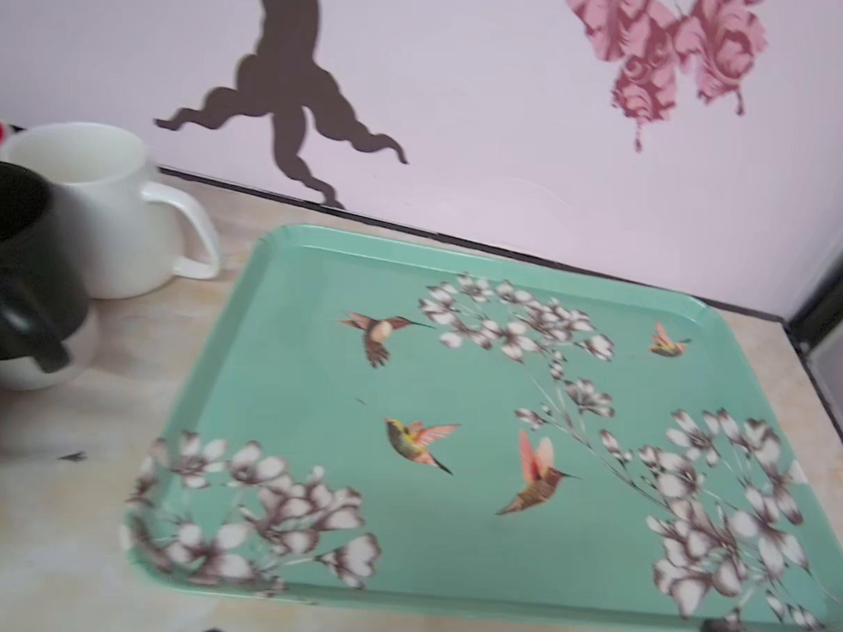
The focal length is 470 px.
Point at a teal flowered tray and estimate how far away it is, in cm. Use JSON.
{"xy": [317, 390], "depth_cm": 33.6}
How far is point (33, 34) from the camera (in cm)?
43.1
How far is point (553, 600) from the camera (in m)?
0.276
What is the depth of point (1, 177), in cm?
26.5
